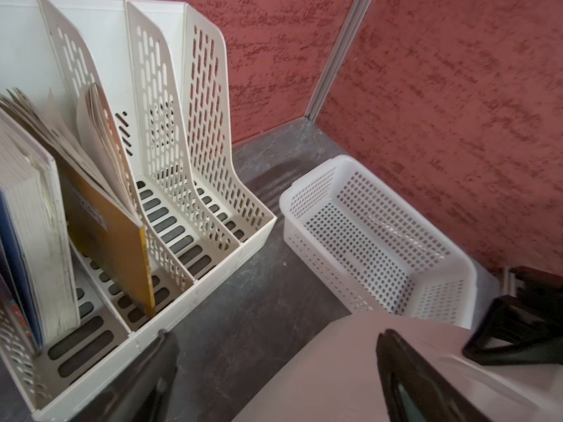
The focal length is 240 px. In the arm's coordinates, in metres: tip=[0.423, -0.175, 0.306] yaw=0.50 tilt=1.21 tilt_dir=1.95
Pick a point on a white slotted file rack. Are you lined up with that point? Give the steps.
White slotted file rack: pixel (195, 102)
Going straight down, the gripper lands at: (206, 404)
Offset right in the image ~ -0.101 m
Offset up in the image ~ 0.368 m
Image right, in the arm's axes = (cos(yaw), sin(yaw)) = (cos(0.50), sin(0.50)) = (0.878, 0.479)
Image up, in the arm's axes = (-sin(yaw), cos(yaw)) = (-0.479, 0.878)
Move = offset right * image right + offset up * image up = -0.101 * (0.878, 0.479) + 0.368 * (-0.479, 0.878) = (-0.265, 0.275) m
Goal = tip + move = (0.423, -0.175) + (-0.265, 0.275) = (0.158, 0.100) m
Length of the move = sqrt((-0.265)**2 + 0.275**2) = 0.382 m
Lined up (within 0.02 m)? 0.382 >= 0.02, so no
